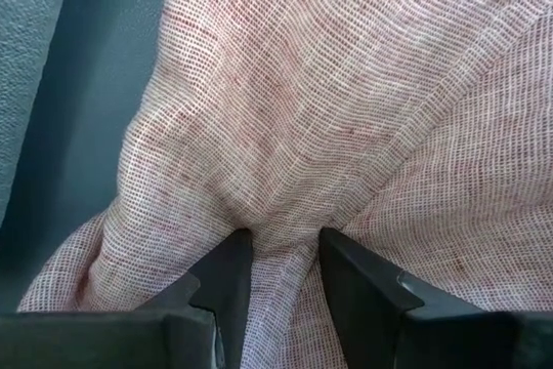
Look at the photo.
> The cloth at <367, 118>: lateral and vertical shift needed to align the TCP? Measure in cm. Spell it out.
right by two centimetres and up by four centimetres
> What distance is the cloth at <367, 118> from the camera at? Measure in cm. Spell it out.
nine centimetres
